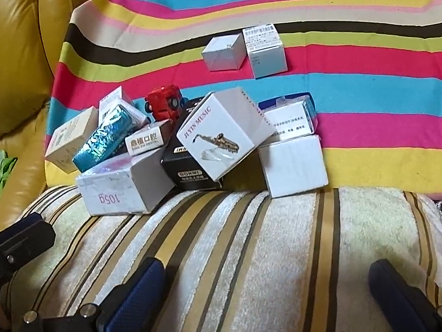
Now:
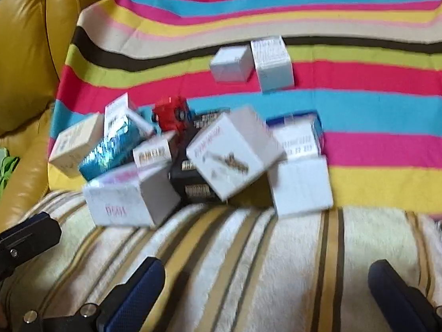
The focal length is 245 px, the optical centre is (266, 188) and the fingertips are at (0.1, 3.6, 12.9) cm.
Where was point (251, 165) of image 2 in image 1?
[241, 144]
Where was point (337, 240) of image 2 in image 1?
[332, 220]
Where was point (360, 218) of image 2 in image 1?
[357, 198]
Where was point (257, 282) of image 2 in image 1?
[250, 264]
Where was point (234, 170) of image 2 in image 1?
[224, 150]
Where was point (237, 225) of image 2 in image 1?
[230, 208]
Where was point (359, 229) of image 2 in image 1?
[355, 209]
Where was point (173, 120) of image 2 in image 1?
[166, 108]
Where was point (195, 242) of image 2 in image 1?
[187, 226]
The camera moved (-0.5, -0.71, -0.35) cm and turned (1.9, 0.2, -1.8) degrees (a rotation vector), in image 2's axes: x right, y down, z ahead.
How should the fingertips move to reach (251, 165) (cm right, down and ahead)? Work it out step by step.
Same point in image 1: (241, 144)
Lens distortion: too large to triangulate
Depth by eye ≈ 13.9 cm
Right of the camera = (x - centre x) * depth / focal length = (251 - 266) * 13.9 / 245 = -0.9 cm
Down from the camera = (y - centre y) * depth / focal length = (165 - 188) * 13.9 / 245 = -1.3 cm
From the fingertips = (right, down, depth) - fingertips = (-0.9, -1.3, 13.9) - (0.1, 3.6, 12.9) = (-1.0, -4.9, 1.0) cm
Between the fingers? no
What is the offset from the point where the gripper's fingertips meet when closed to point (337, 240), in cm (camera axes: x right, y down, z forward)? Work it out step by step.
Same point in image 1: (332, 220)
Lens distortion: too large to triangulate
Depth by eye ≈ 13.4 cm
Right of the camera ≈ 4.0 cm
Down from the camera ≈ 3.0 cm
From the fingertips = (right, down, depth) - fingertips = (4.0, 3.0, 13.4) - (0.1, 3.6, 12.9) = (3.9, -0.6, 0.5) cm
Between the fingers? maybe
